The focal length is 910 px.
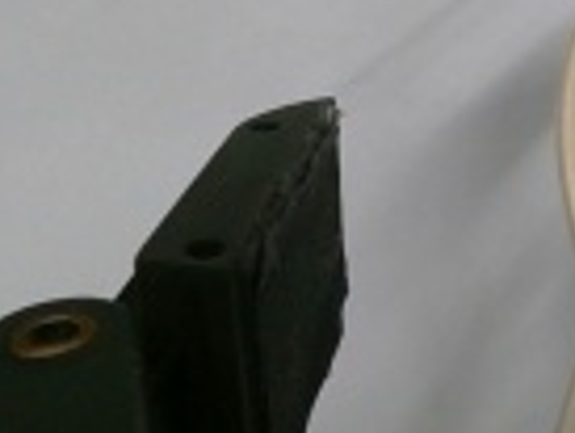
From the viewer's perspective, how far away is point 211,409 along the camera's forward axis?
0.081 meters

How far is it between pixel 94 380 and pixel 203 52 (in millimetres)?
181

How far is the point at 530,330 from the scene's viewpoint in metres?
0.201

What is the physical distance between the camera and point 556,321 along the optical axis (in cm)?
20.3

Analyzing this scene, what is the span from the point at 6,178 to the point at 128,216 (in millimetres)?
29

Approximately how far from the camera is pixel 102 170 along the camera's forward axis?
0.738ft

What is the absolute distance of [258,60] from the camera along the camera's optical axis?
0.796 feet

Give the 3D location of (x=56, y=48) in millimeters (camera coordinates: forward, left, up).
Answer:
(244, 55, 42)

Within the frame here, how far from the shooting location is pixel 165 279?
79mm

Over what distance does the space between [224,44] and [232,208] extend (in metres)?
0.166

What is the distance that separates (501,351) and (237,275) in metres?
0.135

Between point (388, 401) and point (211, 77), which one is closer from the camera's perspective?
point (388, 401)

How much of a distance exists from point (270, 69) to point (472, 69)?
0.053m

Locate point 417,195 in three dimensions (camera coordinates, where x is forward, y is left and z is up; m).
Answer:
(0.220, -0.032, 0.005)

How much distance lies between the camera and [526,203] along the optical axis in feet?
0.718

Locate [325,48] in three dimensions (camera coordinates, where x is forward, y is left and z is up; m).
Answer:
(0.245, -0.011, 0.045)

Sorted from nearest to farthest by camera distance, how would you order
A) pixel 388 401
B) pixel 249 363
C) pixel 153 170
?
pixel 249 363 < pixel 388 401 < pixel 153 170

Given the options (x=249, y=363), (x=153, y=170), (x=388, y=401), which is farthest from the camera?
(x=153, y=170)

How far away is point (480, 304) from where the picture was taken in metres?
0.205

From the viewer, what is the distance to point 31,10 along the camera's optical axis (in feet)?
0.824

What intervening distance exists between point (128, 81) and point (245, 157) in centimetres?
14.9

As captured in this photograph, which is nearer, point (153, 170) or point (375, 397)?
point (375, 397)
